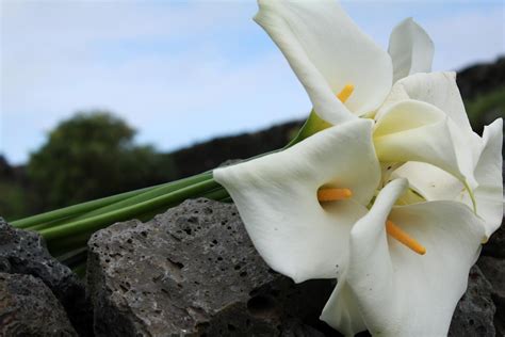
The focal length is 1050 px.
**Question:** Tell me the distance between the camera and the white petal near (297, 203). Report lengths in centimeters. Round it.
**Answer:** 75

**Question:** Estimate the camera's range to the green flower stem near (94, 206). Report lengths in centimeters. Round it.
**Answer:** 95

